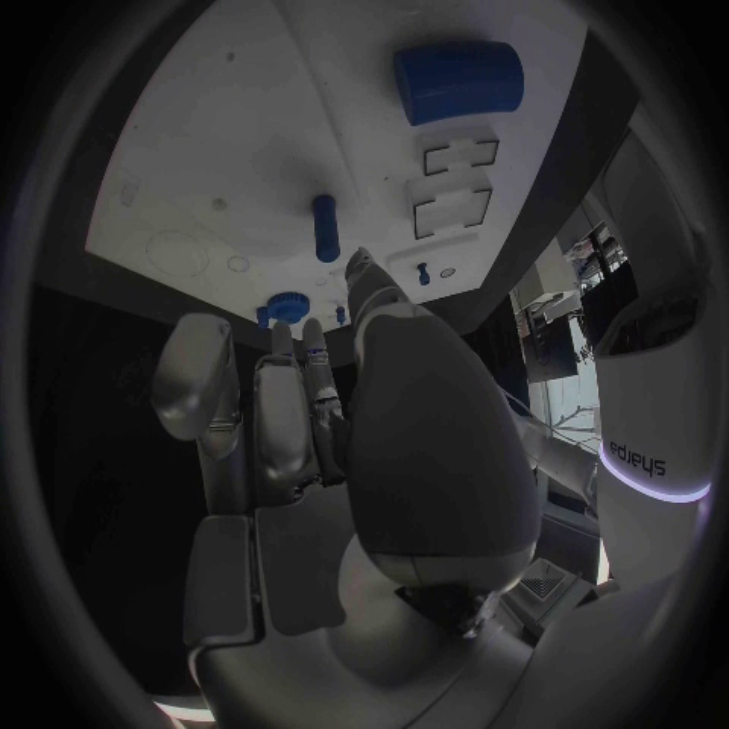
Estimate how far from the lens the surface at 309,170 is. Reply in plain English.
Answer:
The surface at 309,170 sits 10.2 centimeters from the camera.
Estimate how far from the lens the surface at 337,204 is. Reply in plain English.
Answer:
The surface at 337,204 sits 13.2 centimeters from the camera.
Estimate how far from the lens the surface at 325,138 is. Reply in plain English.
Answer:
The surface at 325,138 sits 8.6 centimeters from the camera.
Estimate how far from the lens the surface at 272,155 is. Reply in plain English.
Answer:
The surface at 272,155 sits 8.6 centimeters from the camera.
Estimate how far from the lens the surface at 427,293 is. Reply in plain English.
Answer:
The surface at 427,293 sits 32.6 centimeters from the camera.
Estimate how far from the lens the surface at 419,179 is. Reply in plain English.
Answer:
The surface at 419,179 sits 12.6 centimeters from the camera.
